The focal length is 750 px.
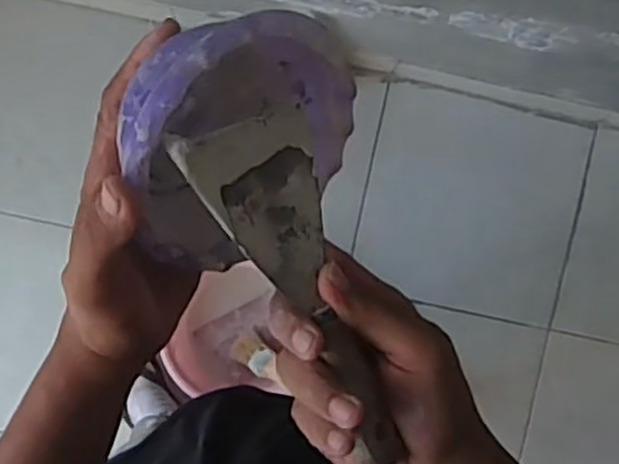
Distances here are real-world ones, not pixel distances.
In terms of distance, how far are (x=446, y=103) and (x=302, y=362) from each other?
1179mm

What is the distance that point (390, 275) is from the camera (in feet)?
4.760

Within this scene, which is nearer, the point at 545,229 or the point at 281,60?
the point at 281,60

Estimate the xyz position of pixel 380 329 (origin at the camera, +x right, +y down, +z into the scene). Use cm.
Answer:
(3.3, 4.5, 34.3)

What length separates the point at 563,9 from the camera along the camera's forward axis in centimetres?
104.3

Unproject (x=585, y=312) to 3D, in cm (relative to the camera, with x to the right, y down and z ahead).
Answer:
(56.4, 16.6, 153.1)

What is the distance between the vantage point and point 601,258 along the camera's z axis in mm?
1515

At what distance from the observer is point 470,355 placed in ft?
4.798

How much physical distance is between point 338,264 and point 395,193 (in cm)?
111.3

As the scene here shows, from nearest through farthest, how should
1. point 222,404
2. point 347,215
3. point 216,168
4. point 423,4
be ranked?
1. point 216,168
2. point 222,404
3. point 423,4
4. point 347,215

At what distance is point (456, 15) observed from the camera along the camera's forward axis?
108.1cm

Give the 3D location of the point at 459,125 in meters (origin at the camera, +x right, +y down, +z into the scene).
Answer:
(0.286, -0.203, 1.449)

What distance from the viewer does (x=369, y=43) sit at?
1.306m

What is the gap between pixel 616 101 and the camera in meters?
1.395

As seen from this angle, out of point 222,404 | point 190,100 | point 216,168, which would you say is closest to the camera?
point 216,168

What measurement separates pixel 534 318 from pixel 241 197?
48.33 inches

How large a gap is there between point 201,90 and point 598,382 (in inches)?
54.43

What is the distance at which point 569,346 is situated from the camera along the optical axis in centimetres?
153.7

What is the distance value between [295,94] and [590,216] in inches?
48.28

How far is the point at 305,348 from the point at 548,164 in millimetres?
1225

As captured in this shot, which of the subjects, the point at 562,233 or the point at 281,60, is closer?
the point at 281,60

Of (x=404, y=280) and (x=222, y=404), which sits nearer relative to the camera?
(x=222, y=404)

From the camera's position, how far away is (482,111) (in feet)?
4.744
